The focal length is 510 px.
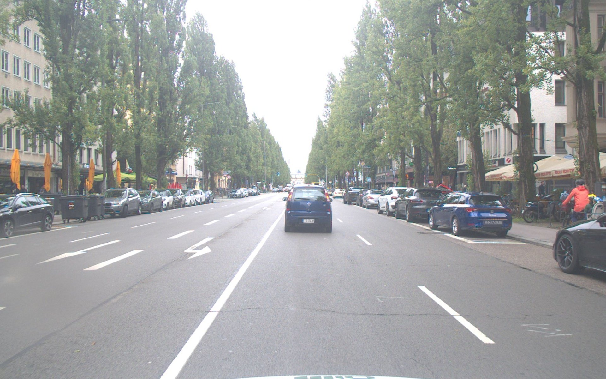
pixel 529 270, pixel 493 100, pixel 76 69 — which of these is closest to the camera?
pixel 529 270

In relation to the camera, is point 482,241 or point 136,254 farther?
point 482,241

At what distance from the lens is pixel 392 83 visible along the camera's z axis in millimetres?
46945

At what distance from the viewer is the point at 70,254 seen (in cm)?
1228

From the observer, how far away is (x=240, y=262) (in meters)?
10.5

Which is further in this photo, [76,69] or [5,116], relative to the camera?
[5,116]

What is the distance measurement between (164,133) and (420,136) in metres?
30.1

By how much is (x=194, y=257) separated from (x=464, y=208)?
9.56 m

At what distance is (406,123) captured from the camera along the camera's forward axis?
38017 mm

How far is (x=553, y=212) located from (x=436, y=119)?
18.6 meters

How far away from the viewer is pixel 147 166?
60520 mm

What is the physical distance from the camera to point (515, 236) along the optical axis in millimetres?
16882

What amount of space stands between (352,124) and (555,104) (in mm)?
39771

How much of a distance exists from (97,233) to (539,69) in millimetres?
17462

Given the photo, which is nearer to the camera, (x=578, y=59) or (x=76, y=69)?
(x=578, y=59)

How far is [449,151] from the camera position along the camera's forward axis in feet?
194

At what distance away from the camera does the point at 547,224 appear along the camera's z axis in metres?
20.9

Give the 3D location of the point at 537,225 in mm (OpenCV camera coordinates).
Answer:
(9011, 1480, 20015)

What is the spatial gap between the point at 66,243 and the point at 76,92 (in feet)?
74.2

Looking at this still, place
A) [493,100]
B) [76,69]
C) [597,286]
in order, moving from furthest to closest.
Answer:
[76,69] → [493,100] → [597,286]

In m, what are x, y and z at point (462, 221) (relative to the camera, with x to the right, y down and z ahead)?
(5.09, 1.11, 16.75)

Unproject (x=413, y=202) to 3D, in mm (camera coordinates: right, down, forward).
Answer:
(4883, 698, 23461)

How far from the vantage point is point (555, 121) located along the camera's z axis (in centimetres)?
4211
